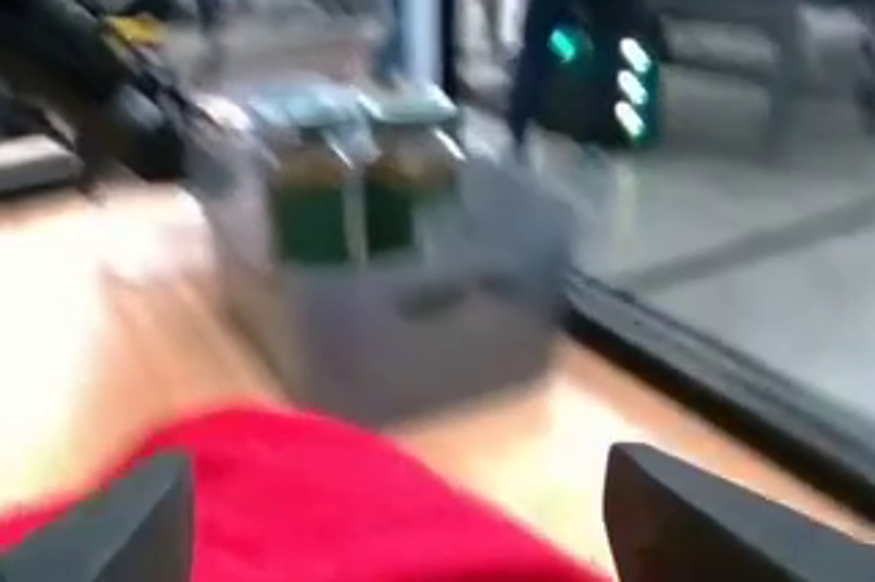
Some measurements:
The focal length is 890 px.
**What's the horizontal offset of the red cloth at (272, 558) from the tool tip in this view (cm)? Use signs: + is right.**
-2.6

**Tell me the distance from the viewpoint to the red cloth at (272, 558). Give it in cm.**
25.5

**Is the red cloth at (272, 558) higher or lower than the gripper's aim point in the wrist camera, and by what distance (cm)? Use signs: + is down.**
9.3

